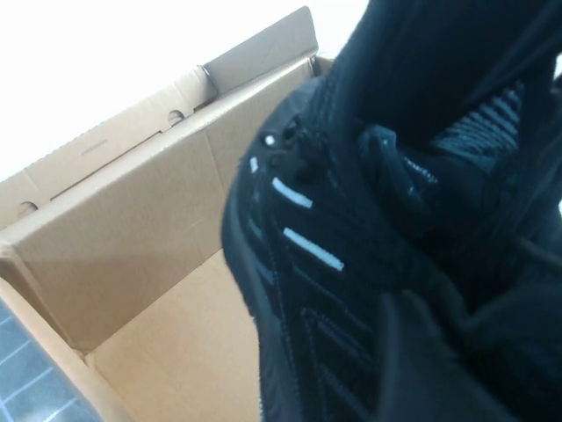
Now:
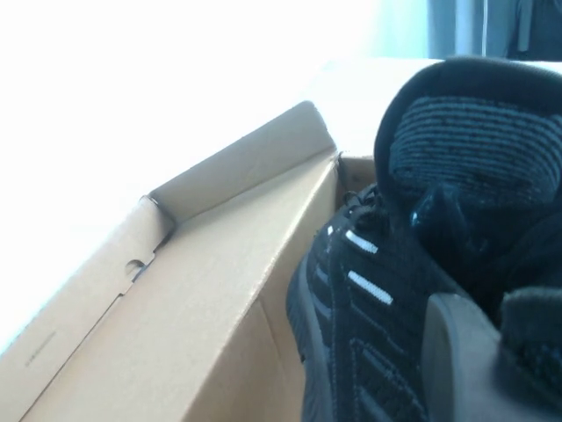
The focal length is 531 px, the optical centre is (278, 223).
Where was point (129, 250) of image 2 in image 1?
[176, 102]
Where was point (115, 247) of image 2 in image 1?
[165, 96]
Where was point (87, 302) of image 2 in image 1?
[134, 128]
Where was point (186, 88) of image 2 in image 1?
out of view
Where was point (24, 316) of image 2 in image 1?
[90, 123]
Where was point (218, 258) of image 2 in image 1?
[214, 112]
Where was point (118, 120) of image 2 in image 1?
[195, 0]
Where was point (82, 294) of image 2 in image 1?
[132, 121]
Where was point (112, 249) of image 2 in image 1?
[163, 96]
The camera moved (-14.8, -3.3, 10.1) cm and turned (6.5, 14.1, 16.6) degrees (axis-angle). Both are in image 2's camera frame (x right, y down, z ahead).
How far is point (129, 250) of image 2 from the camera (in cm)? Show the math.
Same point in image 1: (176, 102)
Lens distortion: small
Without the rotation = (176, 102) rotated by (-6.5, -14.1, -16.6) degrees = (11, 212)
Shift in x = 11 - 129 = -118 px
Pixels from centre = 11 - 278 = -267 px
Depth = (focal length * move right - pixels from centre * move ahead) / shift = (531 * (-14.8) - (-267) * 10.1) / (-118) = (-7858.8 - (-2696.7)) / (-118) = -5162.1 / (-118) = 43.7 cm
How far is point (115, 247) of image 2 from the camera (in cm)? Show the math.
Same point in image 1: (165, 96)
Lens distortion: small
Without the rotation = (165, 96) rotated by (-6.5, -14.1, -16.6) degrees = (-4, 209)
Shift in x = -4 - 115 = -119 px
Pixels from centre = -4 - 278 = -282 px
Depth = (focal length * move right - pixels from centre * move ahead) / shift = (531 * (-14.8) - (-282) * 10.1) / (-119) = (-7858.8 - (-2848.2)) / (-119) = -5010.6 / (-119) = 42.1 cm
